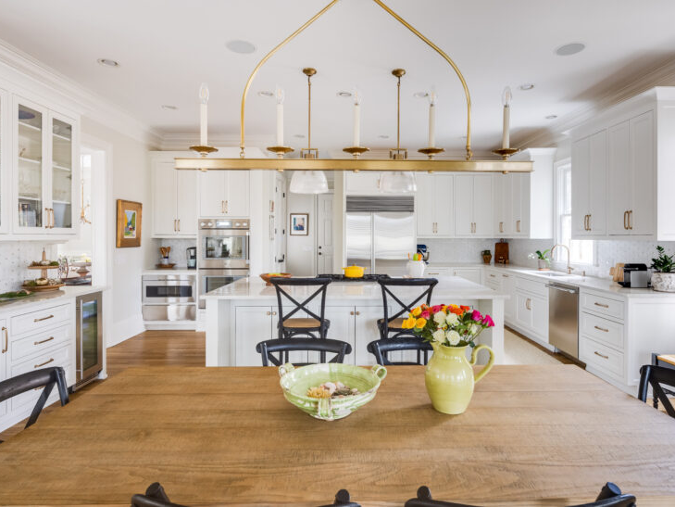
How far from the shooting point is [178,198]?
575cm

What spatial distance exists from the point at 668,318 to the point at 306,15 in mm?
3747

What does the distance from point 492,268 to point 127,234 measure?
5239 mm

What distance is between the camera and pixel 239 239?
5626mm

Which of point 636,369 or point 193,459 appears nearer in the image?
point 193,459

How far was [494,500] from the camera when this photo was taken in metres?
0.89

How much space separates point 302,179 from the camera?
2975 mm

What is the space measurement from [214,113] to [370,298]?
3.22 metres

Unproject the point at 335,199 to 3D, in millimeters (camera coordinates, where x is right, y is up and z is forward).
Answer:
(-24, 955, 6984)

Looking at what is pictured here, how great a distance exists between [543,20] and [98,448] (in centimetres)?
334

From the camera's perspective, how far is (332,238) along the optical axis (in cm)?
873

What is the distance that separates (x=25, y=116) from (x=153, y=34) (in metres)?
1.19

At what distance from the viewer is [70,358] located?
3.37 m

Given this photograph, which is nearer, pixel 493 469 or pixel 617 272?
pixel 493 469

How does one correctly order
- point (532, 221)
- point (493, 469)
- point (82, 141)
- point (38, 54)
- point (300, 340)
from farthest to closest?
point (532, 221) → point (82, 141) → point (38, 54) → point (300, 340) → point (493, 469)

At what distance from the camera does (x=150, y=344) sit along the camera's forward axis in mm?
5042

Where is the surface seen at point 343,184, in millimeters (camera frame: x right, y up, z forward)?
(98, 1121, 6423)

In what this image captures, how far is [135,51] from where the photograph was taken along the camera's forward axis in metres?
3.25

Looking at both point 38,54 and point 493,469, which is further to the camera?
point 38,54

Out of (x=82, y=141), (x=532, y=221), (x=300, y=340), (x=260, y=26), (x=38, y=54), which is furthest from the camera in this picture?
(x=532, y=221)

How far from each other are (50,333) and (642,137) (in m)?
5.16

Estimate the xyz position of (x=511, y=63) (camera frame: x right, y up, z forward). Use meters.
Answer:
(1.49, 1.63, 3.30)

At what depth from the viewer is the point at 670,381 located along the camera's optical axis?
147 centimetres
